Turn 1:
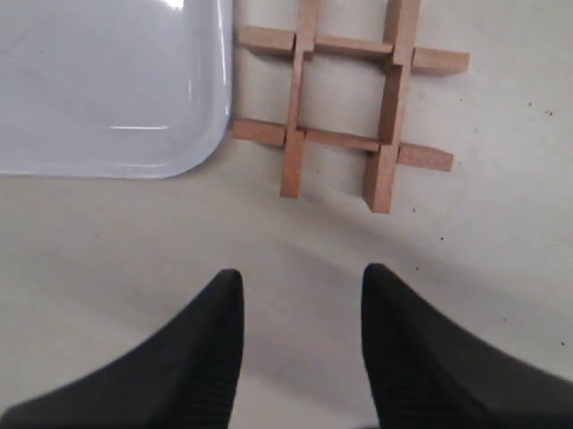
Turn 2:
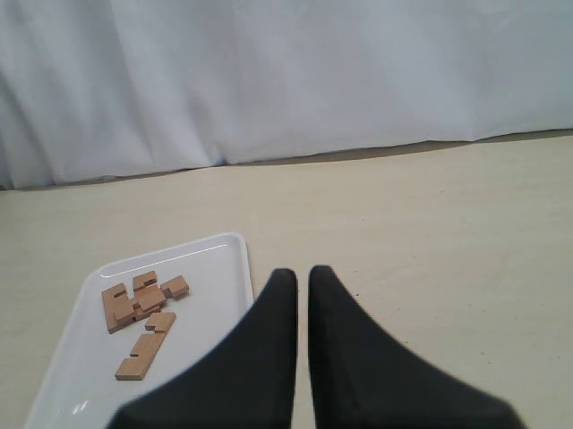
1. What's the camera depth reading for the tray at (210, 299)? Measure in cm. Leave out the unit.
45.4
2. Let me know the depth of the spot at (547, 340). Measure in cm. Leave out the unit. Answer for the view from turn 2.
33.3
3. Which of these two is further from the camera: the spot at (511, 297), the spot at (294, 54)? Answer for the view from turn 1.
spot at (511, 297)
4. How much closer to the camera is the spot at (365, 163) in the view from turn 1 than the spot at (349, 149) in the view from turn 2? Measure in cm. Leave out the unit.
50.9
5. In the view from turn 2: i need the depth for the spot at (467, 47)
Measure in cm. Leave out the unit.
58.2
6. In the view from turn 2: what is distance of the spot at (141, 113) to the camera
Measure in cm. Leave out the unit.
73.6
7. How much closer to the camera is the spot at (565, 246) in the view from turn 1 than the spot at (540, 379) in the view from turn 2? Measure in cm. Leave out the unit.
13.0
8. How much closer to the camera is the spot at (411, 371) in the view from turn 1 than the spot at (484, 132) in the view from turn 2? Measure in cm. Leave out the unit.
55.2
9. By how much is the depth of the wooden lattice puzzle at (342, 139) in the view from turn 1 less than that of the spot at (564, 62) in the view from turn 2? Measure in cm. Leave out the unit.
41.1
